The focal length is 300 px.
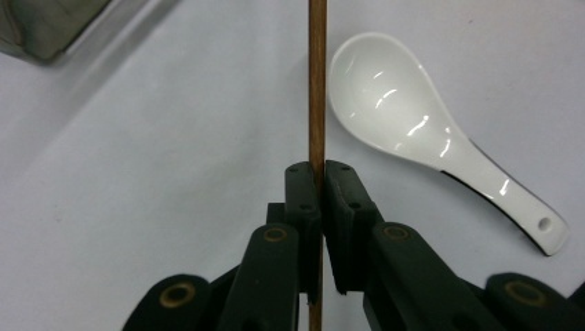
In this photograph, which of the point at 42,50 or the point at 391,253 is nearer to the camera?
the point at 391,253

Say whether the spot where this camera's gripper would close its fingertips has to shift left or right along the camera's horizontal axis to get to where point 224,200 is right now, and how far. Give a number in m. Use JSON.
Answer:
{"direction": "left", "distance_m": 0.041}

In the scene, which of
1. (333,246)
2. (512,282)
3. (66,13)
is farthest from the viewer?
(66,13)

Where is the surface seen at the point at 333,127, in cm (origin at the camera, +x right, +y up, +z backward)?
(1.9, 1.8, -14.0)

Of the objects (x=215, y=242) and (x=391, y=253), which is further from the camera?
(x=215, y=242)

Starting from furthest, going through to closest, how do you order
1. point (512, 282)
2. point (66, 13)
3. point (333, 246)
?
1. point (66, 13)
2. point (333, 246)
3. point (512, 282)

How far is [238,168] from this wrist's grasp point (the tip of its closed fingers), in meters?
0.044

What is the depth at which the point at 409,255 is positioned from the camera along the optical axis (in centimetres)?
6.1

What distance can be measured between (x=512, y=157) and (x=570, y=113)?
34 millimetres

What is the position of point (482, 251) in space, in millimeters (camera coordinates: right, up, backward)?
(88, -40, -138)

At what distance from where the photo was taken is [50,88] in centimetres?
14.0

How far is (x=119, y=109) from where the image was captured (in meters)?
0.140

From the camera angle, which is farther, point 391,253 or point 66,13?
point 66,13

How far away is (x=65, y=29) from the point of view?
131 mm

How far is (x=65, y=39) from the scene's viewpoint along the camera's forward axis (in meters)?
0.135

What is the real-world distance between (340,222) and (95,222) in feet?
0.401

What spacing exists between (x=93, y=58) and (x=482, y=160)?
18.2 cm

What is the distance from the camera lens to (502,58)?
0.139 metres

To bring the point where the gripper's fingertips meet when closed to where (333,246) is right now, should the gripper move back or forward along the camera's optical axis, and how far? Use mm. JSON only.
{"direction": "back", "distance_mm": 32}

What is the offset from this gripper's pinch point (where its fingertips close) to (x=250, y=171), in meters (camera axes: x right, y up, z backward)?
(-0.029, 0.005, -0.026)

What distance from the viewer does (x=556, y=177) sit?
0.454 feet

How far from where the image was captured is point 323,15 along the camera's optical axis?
0.275 ft

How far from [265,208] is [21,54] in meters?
0.124

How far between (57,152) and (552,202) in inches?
9.19

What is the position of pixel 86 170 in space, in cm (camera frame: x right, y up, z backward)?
(-9.7, -0.2, -14.0)

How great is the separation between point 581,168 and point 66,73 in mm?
245

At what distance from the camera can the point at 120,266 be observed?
0.139 metres
